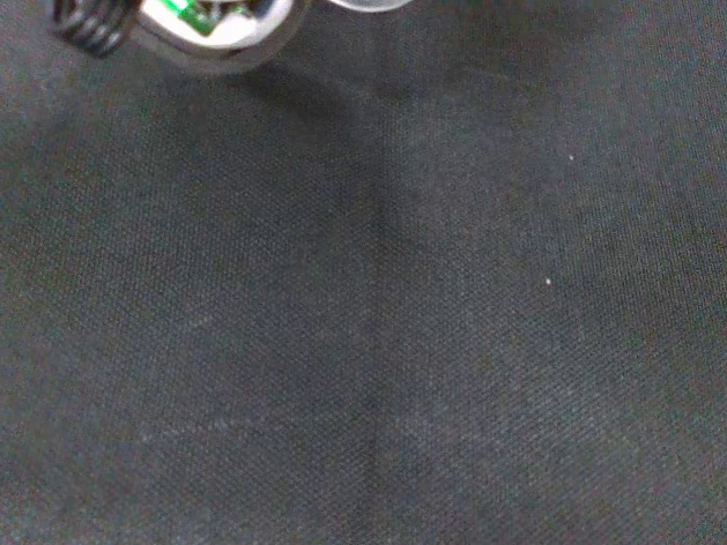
[request] Give me the range from the camera to the point at (334, 126). Use cm. Roughly is fine.
[reply] 13 centimetres
[request] Report the depth value at the point at (297, 530). Use cm. Roughly is fine.
[reply] 10 centimetres
[request] Tell me the distance from the camera to the point at (645, 236). Use cm. Roughly is fine.
[reply] 14 centimetres
[request] Please tell me the depth of the point at (94, 326) as seen from the camera. Use cm. Roughly is fine.
[reply] 11 centimetres
[request] What's the distance from my viewpoint to the point at (392, 147)? Use cm. Roughly is fine.
[reply] 14 centimetres
[request] In this picture, how far from the camera is the point at (323, 472)? Use cm. Roughly is fine.
[reply] 11 centimetres
